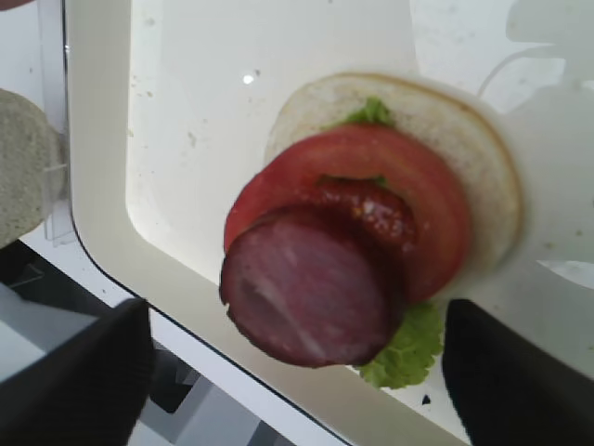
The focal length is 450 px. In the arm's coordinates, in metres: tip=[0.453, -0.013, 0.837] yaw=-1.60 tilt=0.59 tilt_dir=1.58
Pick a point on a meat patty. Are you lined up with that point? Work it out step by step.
Meat patty: at (306, 295)
Where the gripper would land: (329, 304)
Error right in the image ~ -0.008 m
Error up in the image ~ 0.000 m
Image right, in the arm's axes = (cos(yaw), sin(yaw)) = (cos(-1.60), sin(-1.60)) = (-0.029, -1.000)
Image up, in the arm's axes = (-sin(yaw), cos(yaw)) = (1.000, -0.029)
Move = error right * image right + error up * image up = -0.008 * (-0.029, -1.000) + 0.000 * (1.000, -0.029) = (0.000, 0.008) m
New position = tip + move = (0.453, -0.013) + (0.000, 0.008) = (0.453, -0.005) m
Distance to move = sqrt(0.000**2 + 0.008**2) = 0.008 m
Lined up (within 0.02 m)? 0.008 < 0.02, so yes
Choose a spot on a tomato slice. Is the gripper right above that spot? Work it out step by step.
Tomato slice: at (423, 200)
Where the gripper would land: (329, 304)
Error right in the image ~ 0.019 m
Error up in the image ~ 0.032 m
Image right, in the arm's axes = (cos(yaw), sin(yaw)) = (cos(-1.60), sin(-1.60)) = (-0.029, -1.000)
Image up, in the arm's axes = (-sin(yaw), cos(yaw)) = (1.000, -0.029)
Move = error right * image right + error up * image up = 0.019 * (-0.029, -1.000) + 0.032 * (1.000, -0.029) = (0.031, -0.020) m
New position = tip + move = (0.453, -0.013) + (0.031, -0.020) = (0.484, -0.033) m
Distance to move = sqrt(0.031**2 + (-0.020)**2) = 0.037 m
Lined up (within 0.02 m)? 0.037 >= 0.02, so no
